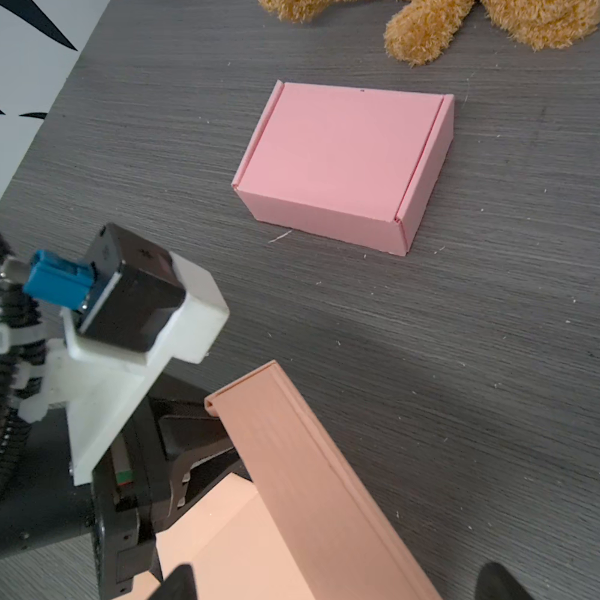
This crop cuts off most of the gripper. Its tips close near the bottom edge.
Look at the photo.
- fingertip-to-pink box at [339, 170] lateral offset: 4 mm to the right.
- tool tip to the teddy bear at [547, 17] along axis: 314 mm.
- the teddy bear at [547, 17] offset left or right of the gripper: 162 mm to the right.
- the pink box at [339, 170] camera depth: 306 mm.
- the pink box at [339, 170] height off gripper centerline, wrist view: 65 mm up.
